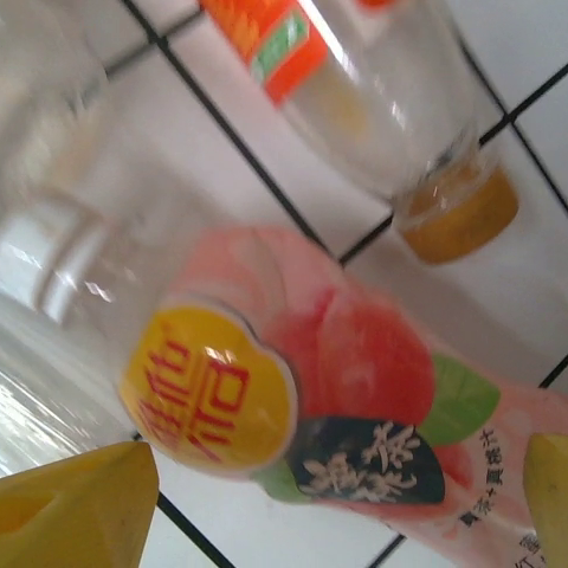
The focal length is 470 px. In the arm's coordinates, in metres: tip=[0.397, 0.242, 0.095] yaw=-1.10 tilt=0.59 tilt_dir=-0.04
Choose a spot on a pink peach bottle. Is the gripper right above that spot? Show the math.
Pink peach bottle: at (352, 379)
Going straight down, the gripper lands at: (316, 441)
Gap right in the picture ≈ 0.008 m
Gap up in the picture ≈ 0.014 m
Picture right, in the arm's axes = (cos(yaw), sin(yaw)) = (cos(-1.10), sin(-1.10)) = (0.454, -0.891)
Picture up, in the arm's axes = (-sin(yaw), cos(yaw)) = (0.891, 0.454)
Move = gap right · picture right + gap up · picture up = 0.008 · (0.454, -0.891) + 0.014 · (0.891, 0.454) = (0.016, -0.001) m
New position = tip + move = (0.397, 0.242) + (0.016, -0.001) = (0.413, 0.241) m
Length of the move = √(0.016² + (-0.001)²) = 0.016 m
Lined up (within 0.02 m)? 0.016 < 0.02, so yes
